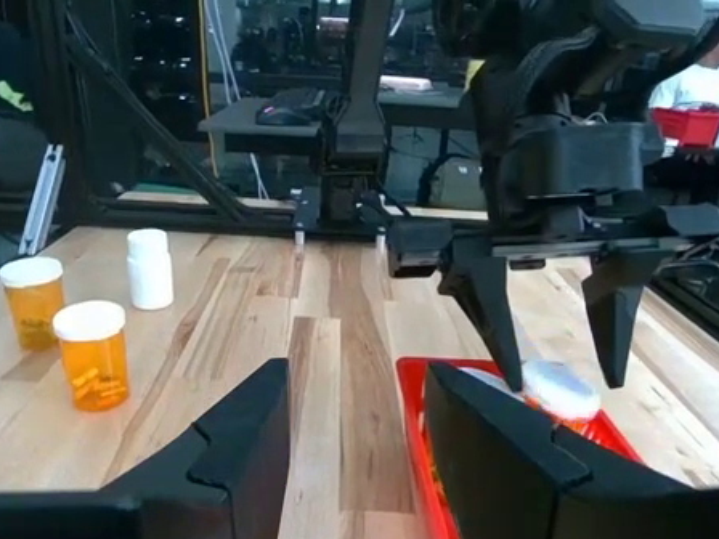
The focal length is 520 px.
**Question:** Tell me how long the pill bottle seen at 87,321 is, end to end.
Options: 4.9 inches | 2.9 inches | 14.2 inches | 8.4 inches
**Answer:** 2.9 inches

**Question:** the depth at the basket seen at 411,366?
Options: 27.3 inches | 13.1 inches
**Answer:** 13.1 inches

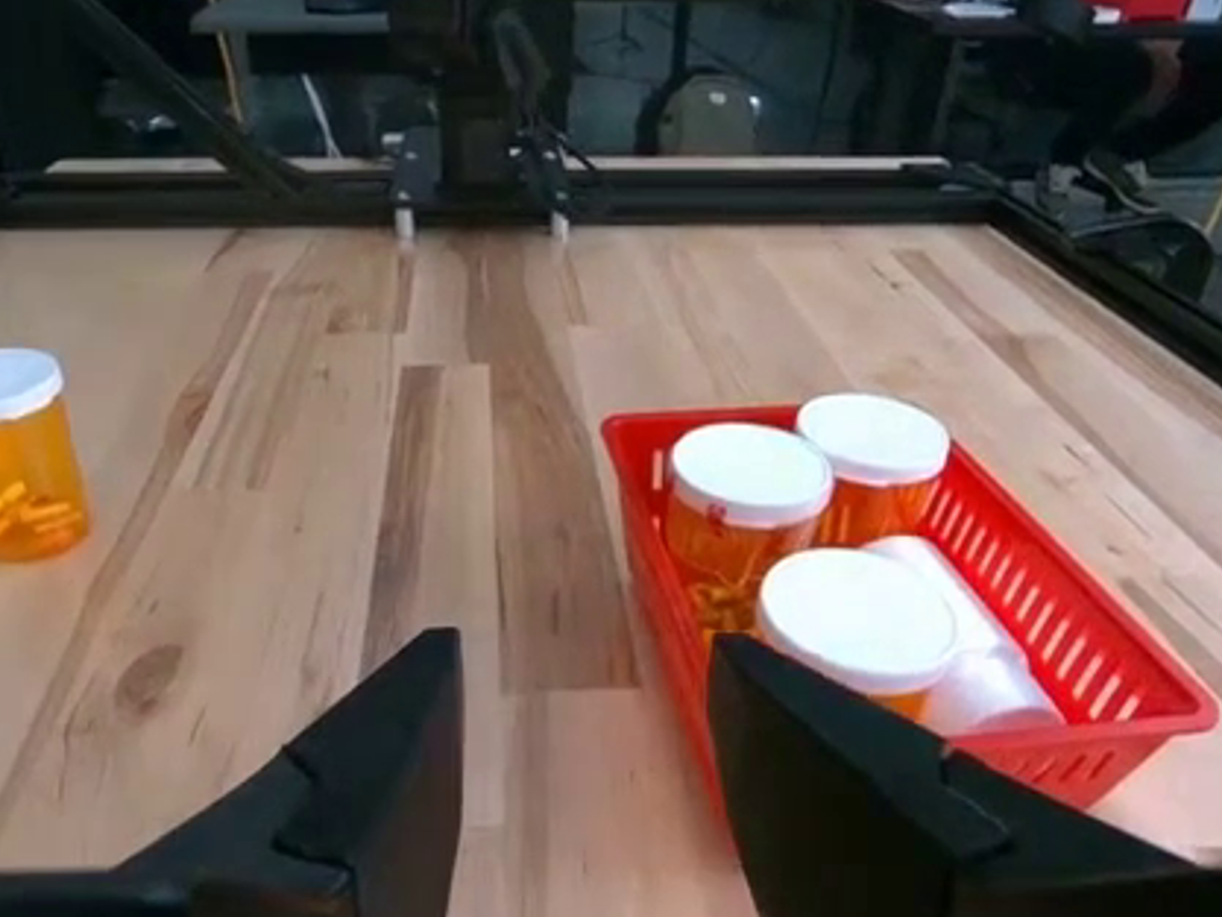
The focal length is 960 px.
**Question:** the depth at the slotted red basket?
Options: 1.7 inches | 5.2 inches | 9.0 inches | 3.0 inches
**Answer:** 9.0 inches

